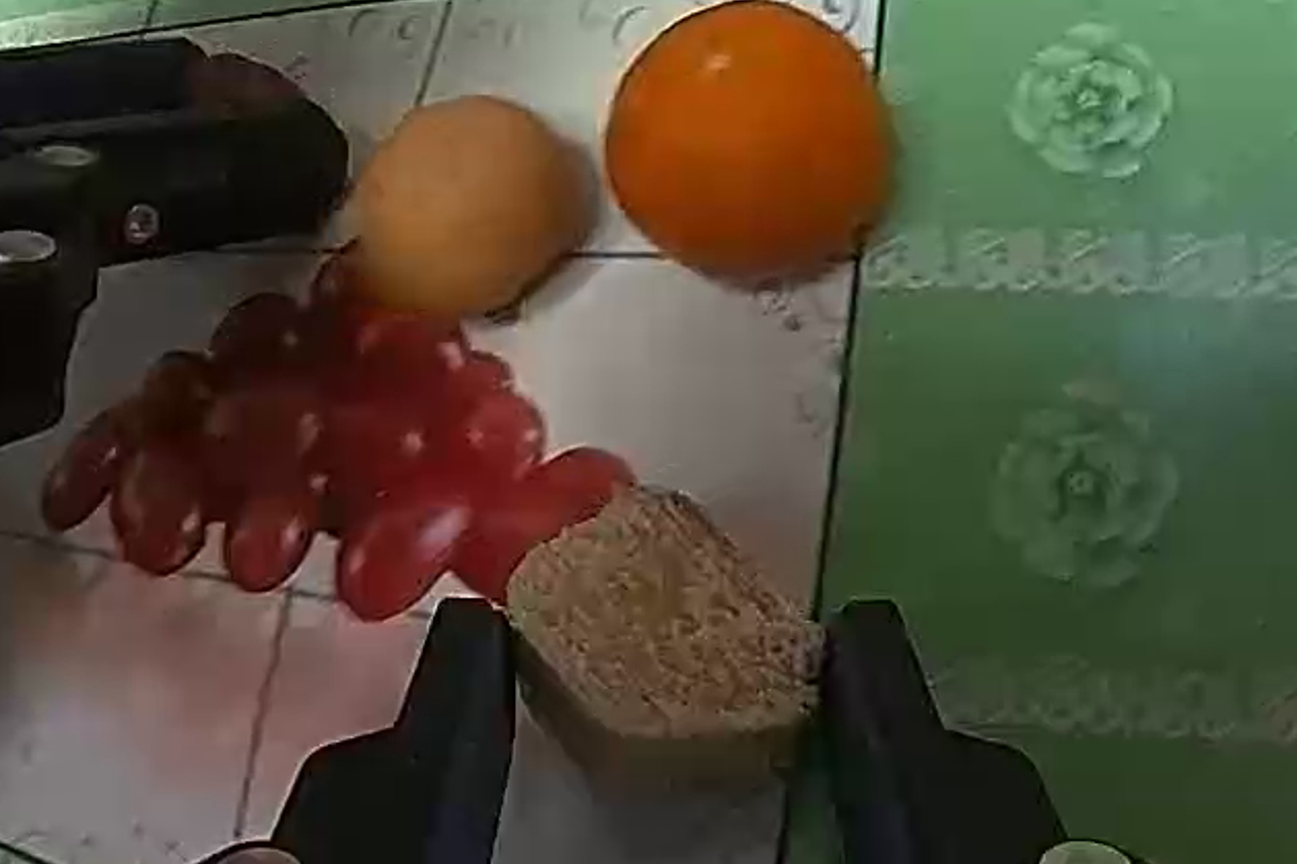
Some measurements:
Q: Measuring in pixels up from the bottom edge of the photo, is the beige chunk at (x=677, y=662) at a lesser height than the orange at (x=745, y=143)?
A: yes
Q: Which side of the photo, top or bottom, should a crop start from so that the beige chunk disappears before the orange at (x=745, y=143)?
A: bottom
